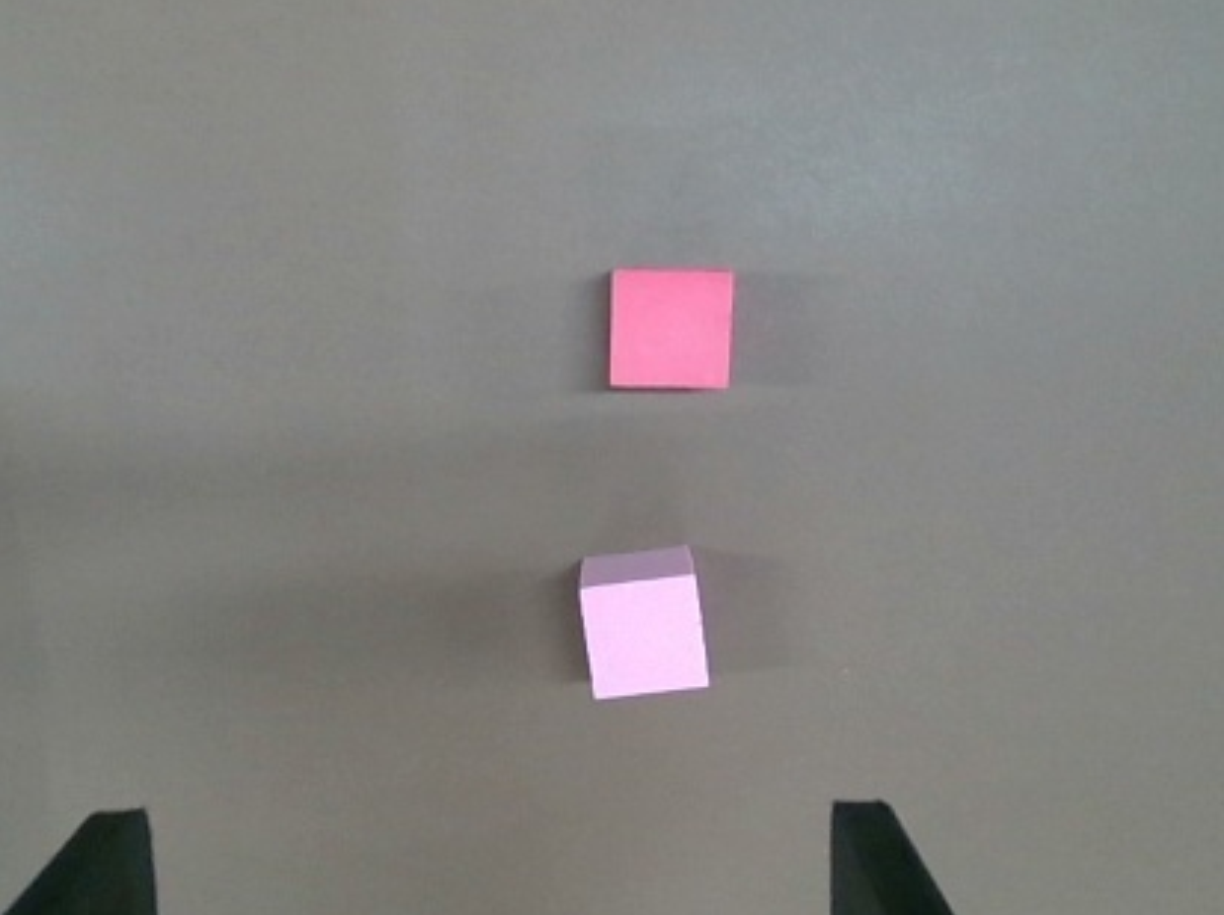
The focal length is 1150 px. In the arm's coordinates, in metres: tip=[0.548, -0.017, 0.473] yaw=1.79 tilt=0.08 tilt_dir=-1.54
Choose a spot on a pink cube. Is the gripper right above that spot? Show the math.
Pink cube: at (638, 596)
Where the gripper would land: (614, 428)
Gap right in the picture: about 0.014 m
Gap up in the picture: about -0.080 m
Picture right, in the arm's axes = (cos(yaw), sin(yaw)) = (cos(1.79), sin(1.79)) = (-0.217, 0.976)
Picture up, in the arm's axes = (-sin(yaw), cos(yaw)) = (-0.976, -0.217)
Move = gap right * picture right + gap up * picture up = 0.014 * (-0.217, 0.976) + (-0.080) * (-0.976, -0.217) = (0.075, 0.031) m
Target = tip + move = (0.548, -0.017) + (0.075, 0.031) = (0.623, 0.014) m
Distance to move = sqrt(0.075^2 + 0.031^2) = 0.081 m
Lined up (within 0.02 m)? 0.081 >= 0.02, so no
